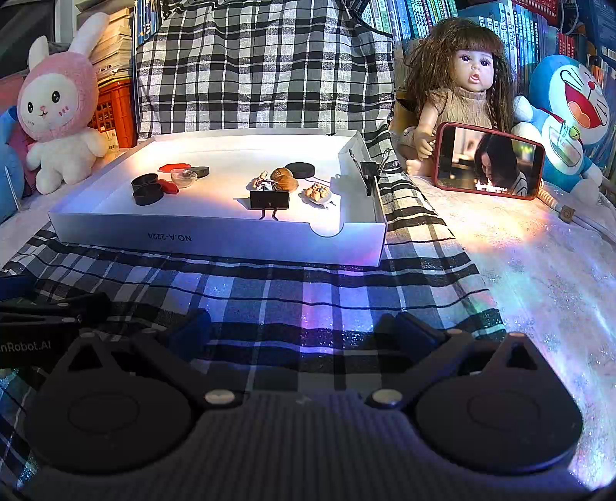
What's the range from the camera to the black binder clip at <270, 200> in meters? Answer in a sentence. From the viewpoint of this photo, the black binder clip at <270, 200> is 0.241 metres away.
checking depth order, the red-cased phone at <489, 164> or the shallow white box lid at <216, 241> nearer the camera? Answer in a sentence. Depth-wise, of the red-cased phone at <489, 164> and the shallow white box lid at <216, 241>, the nearer is the shallow white box lid.
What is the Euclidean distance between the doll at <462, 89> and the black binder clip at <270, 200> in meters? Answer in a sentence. In the real scene, the doll at <462, 89> and the black binder clip at <270, 200> are separated by 0.297 metres, point to point.
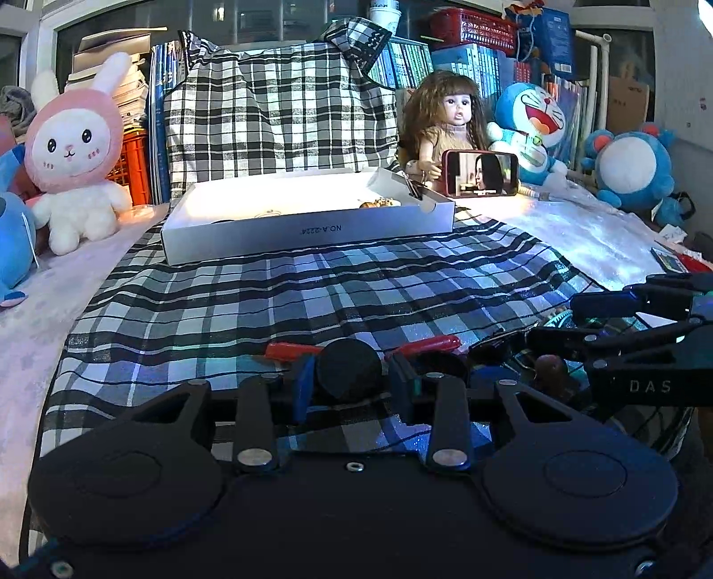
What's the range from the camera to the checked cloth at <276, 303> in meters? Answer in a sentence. From the viewpoint of this photo, the checked cloth at <276, 303> is 0.229 metres away.
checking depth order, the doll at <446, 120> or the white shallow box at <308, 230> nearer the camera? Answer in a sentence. Depth-wise, of the doll at <446, 120> and the white shallow box at <308, 230>, the nearer is the white shallow box.
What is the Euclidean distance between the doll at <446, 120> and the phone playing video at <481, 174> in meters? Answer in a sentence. In the real scene, the doll at <446, 120> and the phone playing video at <481, 174> are separated by 0.117 metres, point to point.
